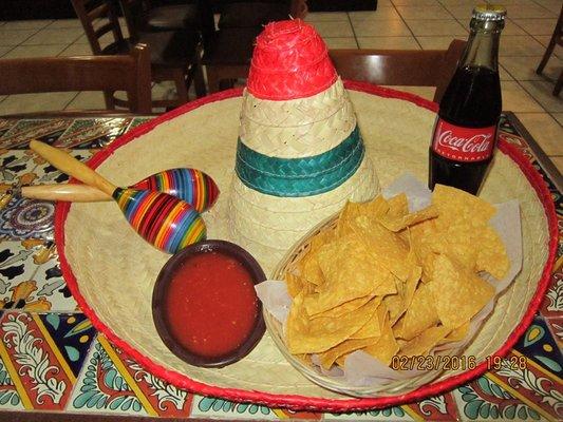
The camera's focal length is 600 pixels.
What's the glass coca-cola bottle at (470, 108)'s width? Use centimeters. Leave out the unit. 7.1
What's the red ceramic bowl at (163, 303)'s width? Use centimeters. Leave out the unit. 12.8
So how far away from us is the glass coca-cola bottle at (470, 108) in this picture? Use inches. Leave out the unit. 27.7
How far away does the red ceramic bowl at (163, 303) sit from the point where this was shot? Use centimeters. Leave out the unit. 60.7
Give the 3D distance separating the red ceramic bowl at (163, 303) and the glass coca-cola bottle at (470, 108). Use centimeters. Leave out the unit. 41.6
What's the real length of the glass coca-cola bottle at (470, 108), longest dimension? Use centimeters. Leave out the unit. 21.4
